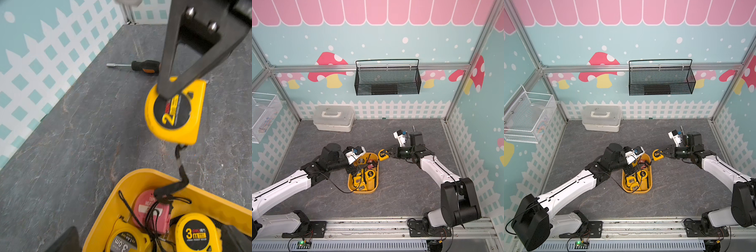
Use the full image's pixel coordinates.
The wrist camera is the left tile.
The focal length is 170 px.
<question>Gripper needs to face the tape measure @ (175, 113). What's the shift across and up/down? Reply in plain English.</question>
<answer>The sideways and vertical offset from the gripper's axis to the tape measure @ (175, 113) is 2.5 cm to the right and 3.7 cm up.</answer>
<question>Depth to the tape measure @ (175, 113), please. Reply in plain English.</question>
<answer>Relative to the camera, the tape measure @ (175, 113) sits at a depth of 15.9 cm.</answer>
